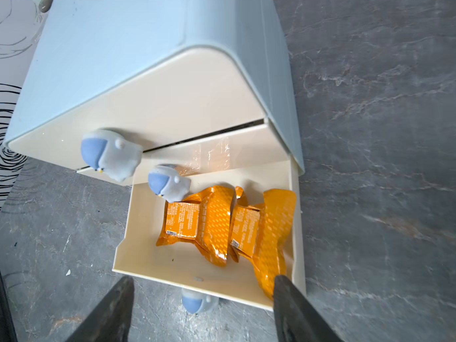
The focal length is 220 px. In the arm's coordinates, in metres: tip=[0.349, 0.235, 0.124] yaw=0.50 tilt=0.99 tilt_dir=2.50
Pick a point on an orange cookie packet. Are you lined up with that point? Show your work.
Orange cookie packet: at (195, 218)
Going straight down, the gripper lands at: (261, 273)
Error right in the image ≈ -0.071 m
Error up in the image ≈ 0.042 m
Image right, in the arm's axes = (cos(yaw), sin(yaw)) = (cos(0.50), sin(0.50)) = (0.878, 0.479)
Image up, in the arm's axes = (-sin(yaw), cos(yaw)) = (-0.479, 0.878)
Move = error right · image right + error up · image up = -0.071 · (0.878, 0.479) + 0.042 · (-0.479, 0.878) = (-0.082, 0.003) m
Target = tip + move = (0.349, 0.235) + (-0.082, 0.003) = (0.267, 0.238) m
Length of the move = √((-0.082)² + 0.003²) = 0.082 m
Lined up (within 0.02 m)? 0.082 ≥ 0.02, so no
